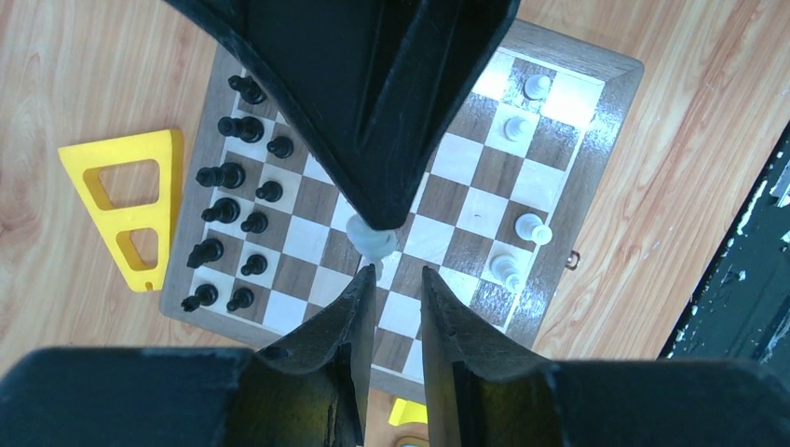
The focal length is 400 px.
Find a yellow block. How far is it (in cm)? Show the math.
Position in the image: (157, 146)
Endpoints: (119, 138), (144, 291)
Apparent size = sqrt((144 - 119)^2 + (291 - 138)^2) = 155 px
Physical size: about 12.3 cm
Distance = focal length * physical size / apparent size = 400 * 12.3 / 155 = 31.7 cm
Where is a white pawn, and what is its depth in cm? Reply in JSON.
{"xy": [533, 232], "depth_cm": 25.2}
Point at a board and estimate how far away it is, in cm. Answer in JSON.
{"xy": [495, 177], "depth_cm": 28.5}
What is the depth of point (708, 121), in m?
0.29
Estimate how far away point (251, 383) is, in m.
0.03
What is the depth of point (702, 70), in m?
0.29
